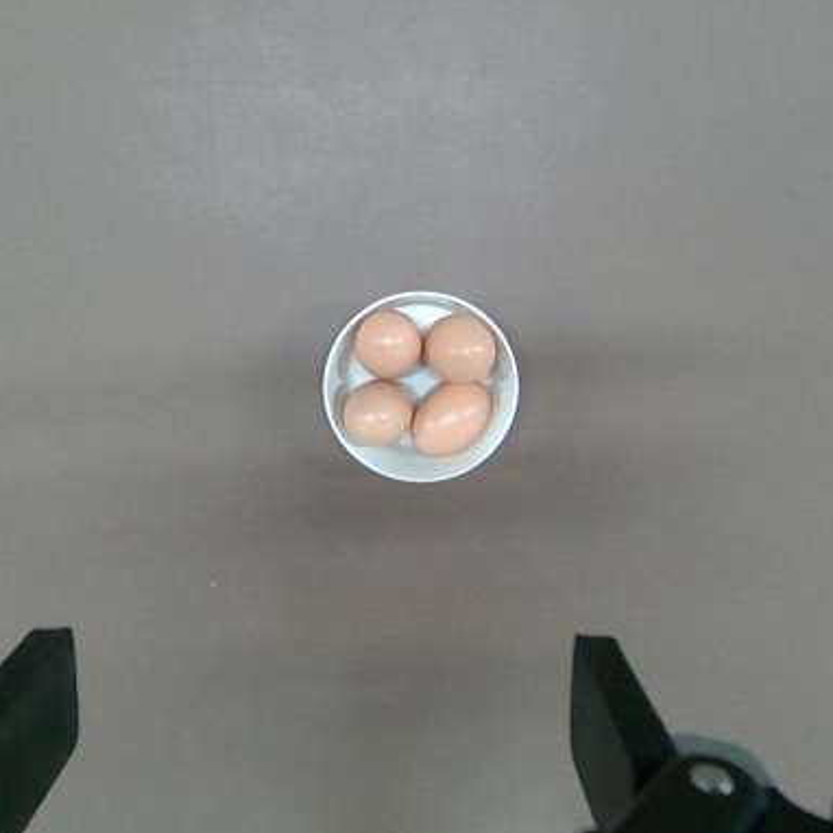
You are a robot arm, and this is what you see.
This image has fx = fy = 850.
How far is the brown egg near (452, 417) away from the bowl near (404, 463)? Answer in inches.
1.9 inches.
How wide does the brown egg near (452, 417) measure? Answer in inches.
1.8 inches.
